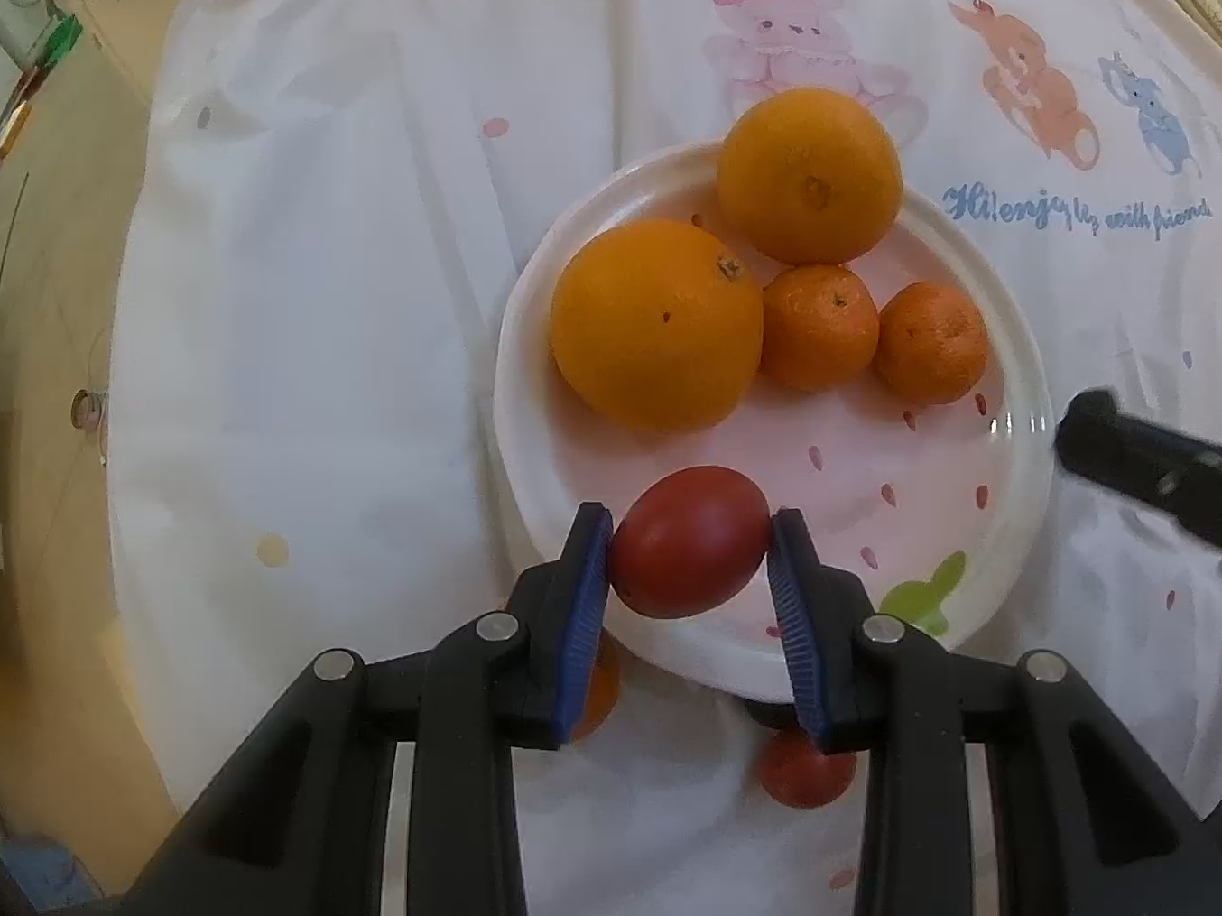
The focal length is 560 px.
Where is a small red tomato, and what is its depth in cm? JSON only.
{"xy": [691, 542], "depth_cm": 10.7}
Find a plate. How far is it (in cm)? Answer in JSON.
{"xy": [897, 489], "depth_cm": 19.3}
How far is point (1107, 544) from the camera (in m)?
0.193
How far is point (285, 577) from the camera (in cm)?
12.8
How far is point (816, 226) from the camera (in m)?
0.168
